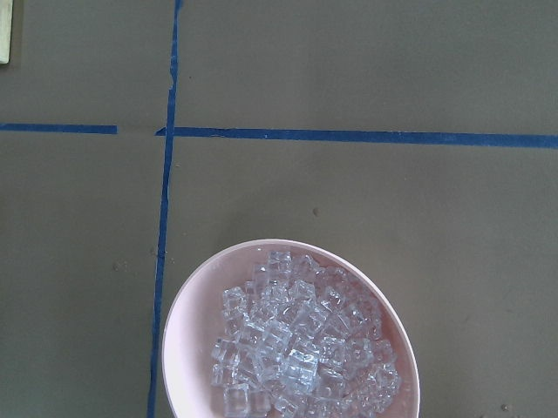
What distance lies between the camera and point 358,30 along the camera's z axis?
37.0 cm

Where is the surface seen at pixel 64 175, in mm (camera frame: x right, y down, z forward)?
(-266, -40, 497)

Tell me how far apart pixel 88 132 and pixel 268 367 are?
13.52 inches

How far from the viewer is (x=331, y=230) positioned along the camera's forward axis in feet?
1.256

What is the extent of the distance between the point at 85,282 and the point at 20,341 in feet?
0.468

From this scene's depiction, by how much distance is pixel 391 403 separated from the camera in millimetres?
321

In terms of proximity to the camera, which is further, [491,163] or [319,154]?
[319,154]

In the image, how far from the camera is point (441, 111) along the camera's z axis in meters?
0.347

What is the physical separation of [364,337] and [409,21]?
0.906 feet

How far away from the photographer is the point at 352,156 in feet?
1.229

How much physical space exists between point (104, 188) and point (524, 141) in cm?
43.4

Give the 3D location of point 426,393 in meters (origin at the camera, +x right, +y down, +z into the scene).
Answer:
(0.130, 0.164, 0.356)

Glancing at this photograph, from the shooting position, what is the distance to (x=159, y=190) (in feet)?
1.473

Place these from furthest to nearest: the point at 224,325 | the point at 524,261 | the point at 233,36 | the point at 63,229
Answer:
the point at 63,229 → the point at 233,36 → the point at 224,325 → the point at 524,261

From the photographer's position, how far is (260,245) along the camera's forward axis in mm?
306

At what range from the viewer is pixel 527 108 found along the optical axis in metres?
0.325

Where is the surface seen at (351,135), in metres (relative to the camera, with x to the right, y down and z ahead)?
(0.067, -0.067, 0.374)

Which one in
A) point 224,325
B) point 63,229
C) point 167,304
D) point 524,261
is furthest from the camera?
point 63,229

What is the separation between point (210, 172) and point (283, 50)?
0.144m

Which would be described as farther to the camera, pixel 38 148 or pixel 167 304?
pixel 38 148

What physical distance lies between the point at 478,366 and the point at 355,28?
0.317m

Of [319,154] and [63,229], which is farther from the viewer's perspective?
[63,229]

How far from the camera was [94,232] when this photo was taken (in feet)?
1.583
